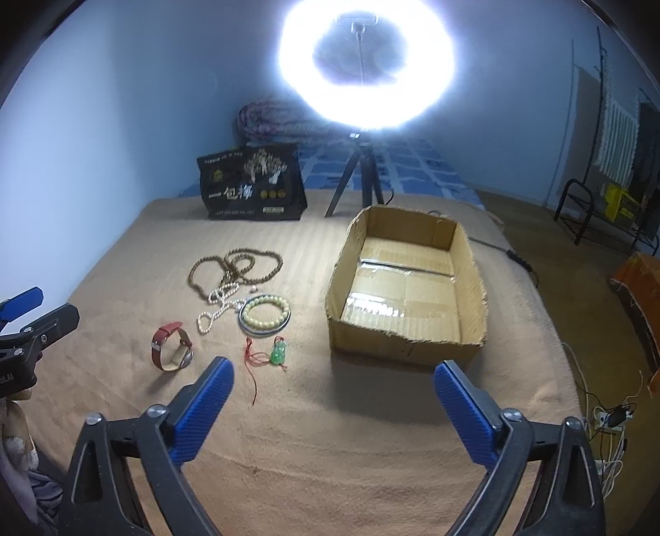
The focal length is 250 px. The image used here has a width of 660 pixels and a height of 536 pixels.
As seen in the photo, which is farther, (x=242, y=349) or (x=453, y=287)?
(x=453, y=287)

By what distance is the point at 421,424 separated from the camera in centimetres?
21.9

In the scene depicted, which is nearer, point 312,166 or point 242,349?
point 242,349

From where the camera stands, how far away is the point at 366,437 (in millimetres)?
214

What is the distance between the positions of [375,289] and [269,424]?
0.22 m

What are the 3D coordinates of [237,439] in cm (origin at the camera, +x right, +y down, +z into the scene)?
(-9.5, 15.4, 21.0)

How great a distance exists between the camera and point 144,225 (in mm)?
540

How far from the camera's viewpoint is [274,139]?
1.04 m

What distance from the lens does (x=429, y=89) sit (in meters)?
0.28

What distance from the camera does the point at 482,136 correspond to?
129.1cm

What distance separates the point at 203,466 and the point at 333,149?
1.14 meters

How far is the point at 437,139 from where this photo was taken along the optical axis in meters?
1.39

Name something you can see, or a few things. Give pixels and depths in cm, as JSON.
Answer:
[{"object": "open cardboard box", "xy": [479, 289], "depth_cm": 27.3}]

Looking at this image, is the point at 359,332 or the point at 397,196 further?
the point at 397,196

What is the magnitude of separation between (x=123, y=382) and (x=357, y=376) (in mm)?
314

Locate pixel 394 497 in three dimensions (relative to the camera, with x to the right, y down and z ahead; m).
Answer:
(0.057, 0.193, 0.166)

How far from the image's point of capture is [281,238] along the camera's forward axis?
462mm

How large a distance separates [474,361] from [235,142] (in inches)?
51.58
